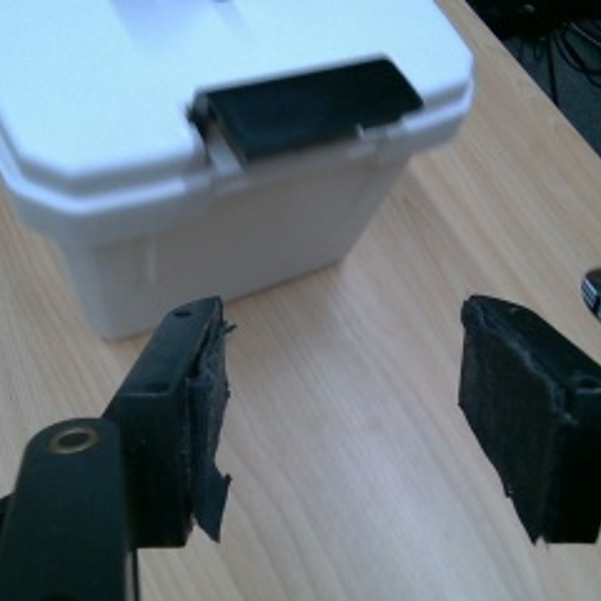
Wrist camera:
Input: Report the depth value at the black latch at pixel (x=281, y=116).
Output: 17.4 cm
Input: Can u tell how long the black latch at pixel (x=281, y=116) is
Output: 7.7 cm
